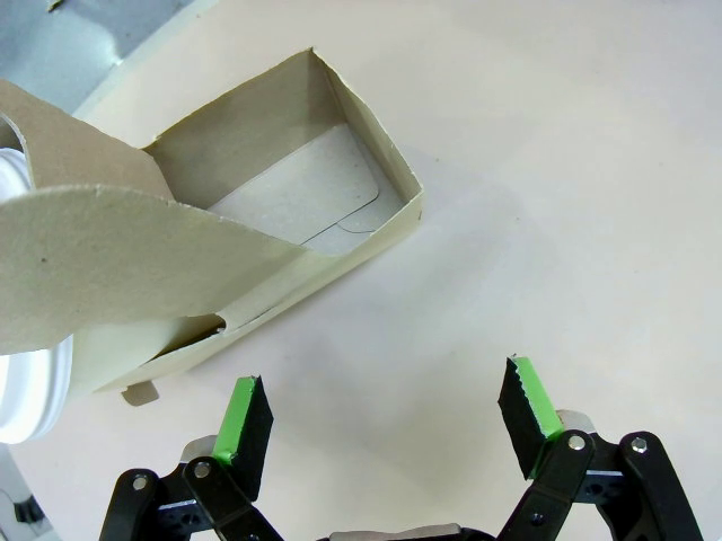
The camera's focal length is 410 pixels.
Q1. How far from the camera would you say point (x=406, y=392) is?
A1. Approximately 236 millimetres.

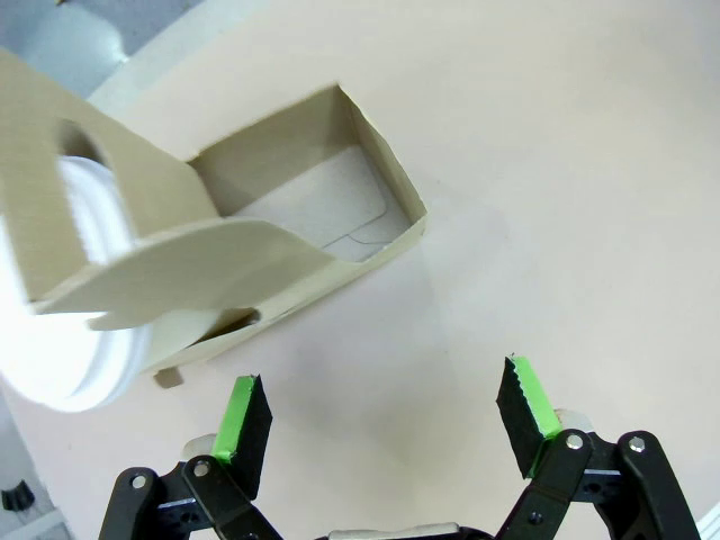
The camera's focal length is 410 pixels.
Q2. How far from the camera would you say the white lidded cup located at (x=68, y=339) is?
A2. Approximately 102 millimetres.

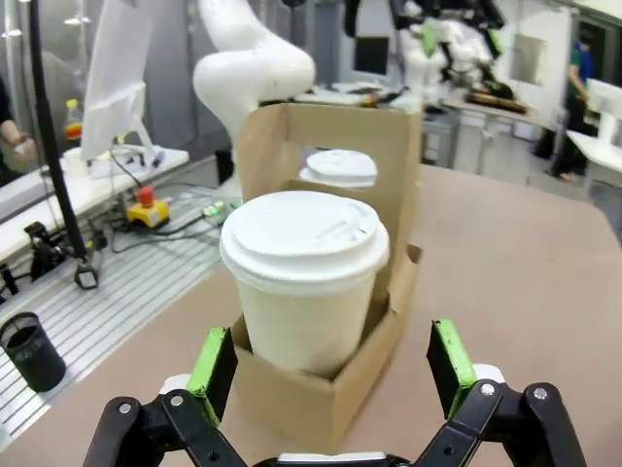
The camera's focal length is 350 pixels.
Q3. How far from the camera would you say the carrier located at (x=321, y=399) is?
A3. Approximately 198 millimetres.

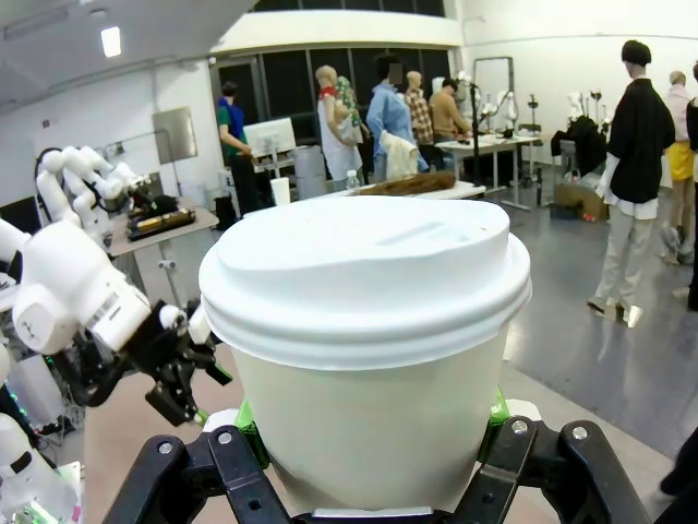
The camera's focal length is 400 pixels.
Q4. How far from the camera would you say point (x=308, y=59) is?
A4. Approximately 6175 millimetres.

